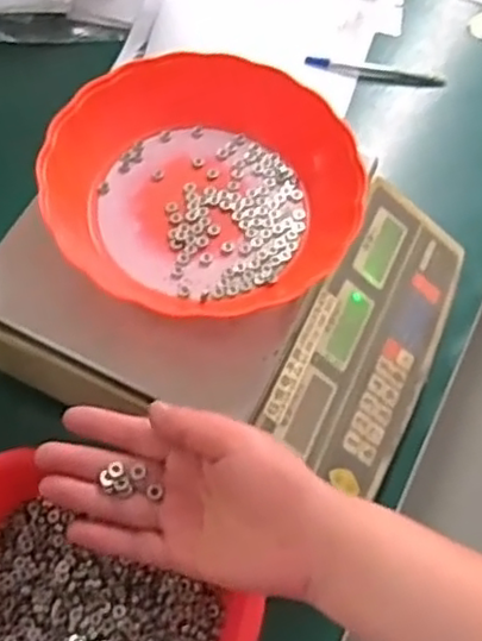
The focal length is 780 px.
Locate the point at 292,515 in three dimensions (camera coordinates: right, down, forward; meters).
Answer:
(0.024, 0.091, 0.371)

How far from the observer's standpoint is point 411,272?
0.611 meters

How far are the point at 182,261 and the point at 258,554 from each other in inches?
8.61

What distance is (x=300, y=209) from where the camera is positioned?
21.79 inches

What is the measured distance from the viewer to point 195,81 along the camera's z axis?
1.805ft

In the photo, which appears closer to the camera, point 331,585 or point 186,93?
point 331,585

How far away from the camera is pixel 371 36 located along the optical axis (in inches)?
31.69

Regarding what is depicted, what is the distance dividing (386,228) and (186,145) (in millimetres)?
168

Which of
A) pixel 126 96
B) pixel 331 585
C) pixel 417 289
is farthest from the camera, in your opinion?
pixel 417 289

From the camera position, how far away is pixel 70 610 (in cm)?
51.9

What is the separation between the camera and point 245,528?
1.244 feet

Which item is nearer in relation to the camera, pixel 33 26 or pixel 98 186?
pixel 98 186

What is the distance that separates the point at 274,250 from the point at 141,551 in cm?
22.6

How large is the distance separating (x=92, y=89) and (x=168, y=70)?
0.057 metres

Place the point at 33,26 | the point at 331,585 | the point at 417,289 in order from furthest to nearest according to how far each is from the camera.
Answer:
1. the point at 33,26
2. the point at 417,289
3. the point at 331,585

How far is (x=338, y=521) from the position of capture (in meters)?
0.367

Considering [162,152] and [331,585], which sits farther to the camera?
[162,152]

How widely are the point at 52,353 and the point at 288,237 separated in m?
0.180

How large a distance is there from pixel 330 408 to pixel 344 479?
4.9 cm

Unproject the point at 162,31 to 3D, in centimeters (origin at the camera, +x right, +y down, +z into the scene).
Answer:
(-7.9, -29.3, 77.1)

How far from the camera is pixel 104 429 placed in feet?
1.384

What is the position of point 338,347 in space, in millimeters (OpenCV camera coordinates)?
(69, 19, 560)

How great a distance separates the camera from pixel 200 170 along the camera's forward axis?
563 mm
